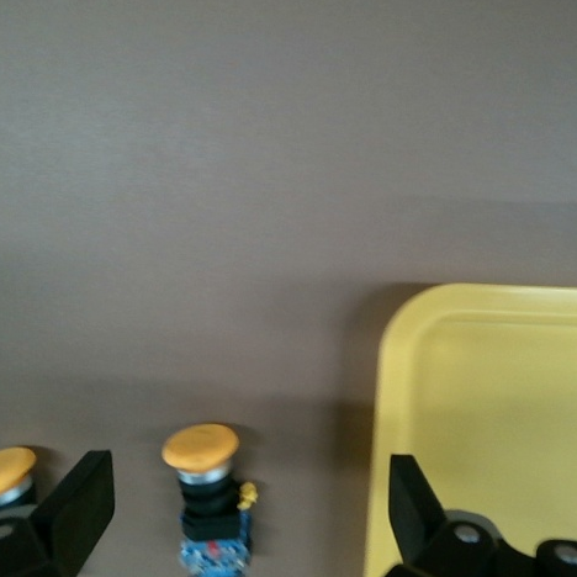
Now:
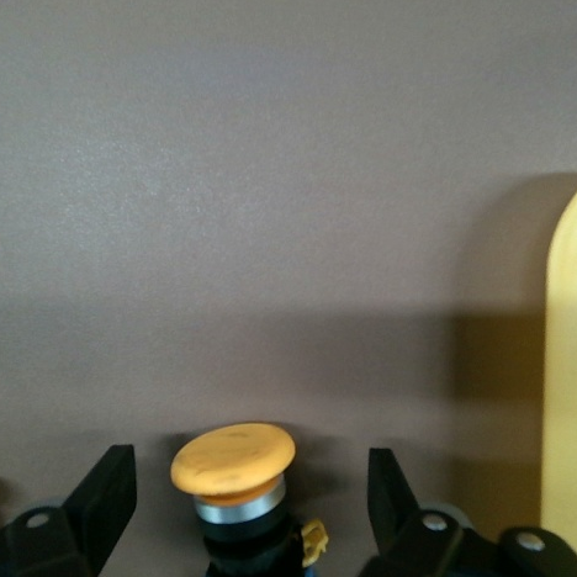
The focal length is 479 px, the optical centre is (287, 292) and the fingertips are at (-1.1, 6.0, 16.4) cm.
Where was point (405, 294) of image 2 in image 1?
[306, 367]
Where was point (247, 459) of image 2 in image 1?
[208, 448]
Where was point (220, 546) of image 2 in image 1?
[191, 496]
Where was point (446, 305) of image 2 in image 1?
[331, 381]
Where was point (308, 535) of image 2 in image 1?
[243, 490]
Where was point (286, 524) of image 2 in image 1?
[231, 485]
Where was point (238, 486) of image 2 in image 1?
[202, 464]
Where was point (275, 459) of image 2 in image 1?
[225, 449]
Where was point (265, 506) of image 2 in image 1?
[218, 475]
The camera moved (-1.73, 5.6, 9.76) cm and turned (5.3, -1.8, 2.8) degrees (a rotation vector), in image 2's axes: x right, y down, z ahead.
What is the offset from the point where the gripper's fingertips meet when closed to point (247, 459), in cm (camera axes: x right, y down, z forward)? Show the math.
Same point in image 1: (208, 448)
Lens distortion: small
Without the rotation = (208, 448) rotated by (-5.3, 1.8, -2.8) degrees = (230, 501)
Disparity in y = 501 - 459 = 42 px
Pixels from centre = 501 - 292 = 209 px
Depth = (focal length × move down - pixels from centre × move ahead) / disparity = (479 × 5.6 - 209 × 9.76) / 42 = (2682.4 - 2039.84) / 42 = 642.56 / 42 = 15.3 cm
Right of the camera = (x - centre x) × depth / focal length = (247 - 287) × 15.3 / 479 = -1.3 cm
Down from the camera = (y - centre y) × depth / focal length = (459 - 292) × 15.3 / 479 = 5.3 cm
From the fingertips = (right, down, depth) - fingertips = (-1.3, 5.3, 15.3) - (-1.1, 6.0, 16.4) = (-0.2, -0.7, -1.1) cm
Would closing now pinch that exact spot? yes
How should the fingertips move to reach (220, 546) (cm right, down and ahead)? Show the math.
Same point in image 1: (191, 496)
Lens distortion: small
Without the rotation = (191, 496) rotated by (-5.3, 1.8, -2.8) degrees = (214, 554)
Disparity in y = 554 - 546 = 8 px, too small to triangulate
Estimated depth ≈ 14.5 cm
Right of the camera = (x - centre x) × depth / focal length = (220 - 287) × 14.5 / 479 = -2.0 cm
Down from the camera = (y - centre y) × depth / focal length = (546 - 292) × 14.5 / 479 = 7.7 cm
From the fingertips = (right, down, depth) - fingertips = (-2.0, 7.7, 14.5) - (-1.1, 6.0, 16.4) = (-0.9, 1.7, -1.9) cm
Would closing now pinch that exact spot? maybe
